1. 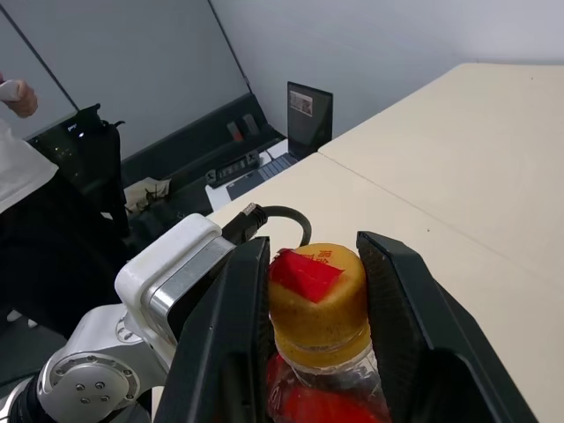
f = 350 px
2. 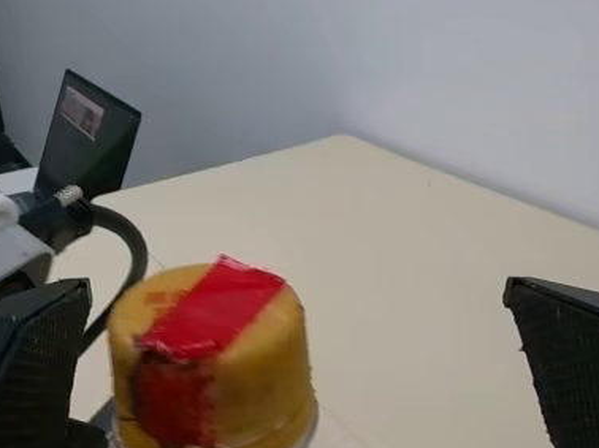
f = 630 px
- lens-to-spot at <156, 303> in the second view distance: 3.3 in.
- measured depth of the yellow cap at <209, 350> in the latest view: 3.1 in.
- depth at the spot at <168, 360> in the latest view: 3.1 in.
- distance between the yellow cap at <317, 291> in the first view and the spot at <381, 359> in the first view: 0.8 in.
